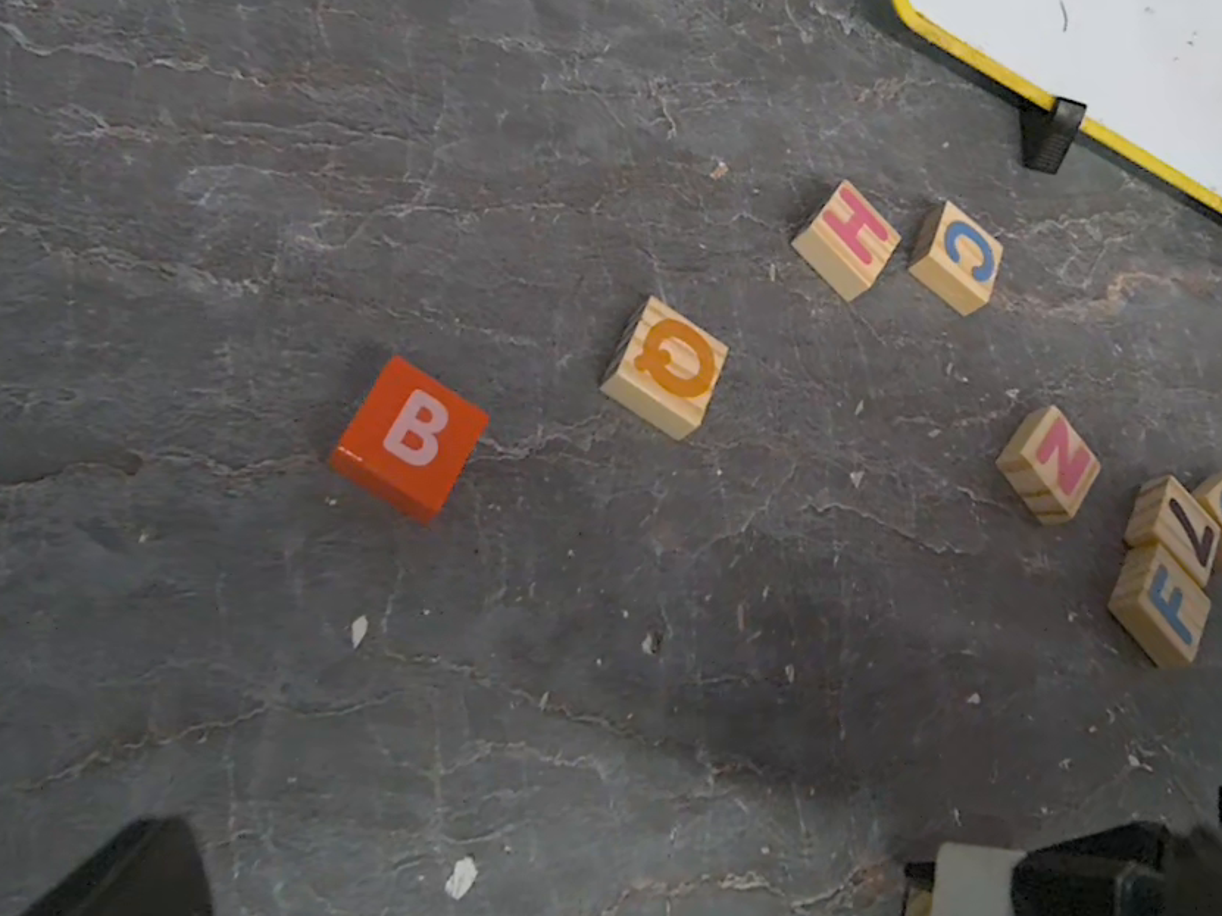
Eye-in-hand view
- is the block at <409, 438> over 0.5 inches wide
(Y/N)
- Y
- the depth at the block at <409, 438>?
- approx. 25.3 centimeters
